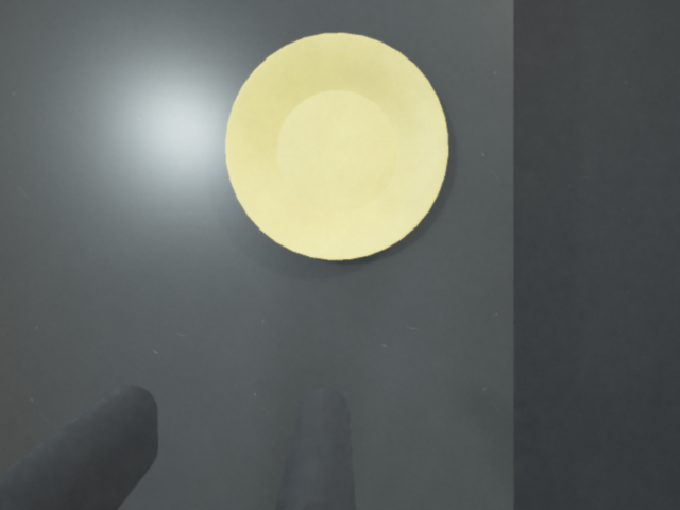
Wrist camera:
Which is farther away in this picture, pixel <457, 420> or pixel <563, 13>?
Pixel <563, 13>
Please report the distance between the lens and the plate at <337, 146>. [millimeters] Roughly is fine.
About 381 millimeters
which one closer to camera, pixel <27, 160> or pixel <553, 278>?
Pixel <27, 160>
Pixel <623, 485> is how far from the camera (millimeters)? Roughly is fine.
About 1093 millimeters
How far is pixel <143, 225> from me, looking through this camera (millimeters)? Roughly is fine.
About 395 millimeters
how far away is pixel <278, 447> from the camera in this shot
[millimeters] Roughly is fine.
About 411 millimeters
Based on this photo, what's the distance between the plate at <337, 146> and pixel <563, 13> (millimeters)? Roughly is fine.
About 922 millimeters
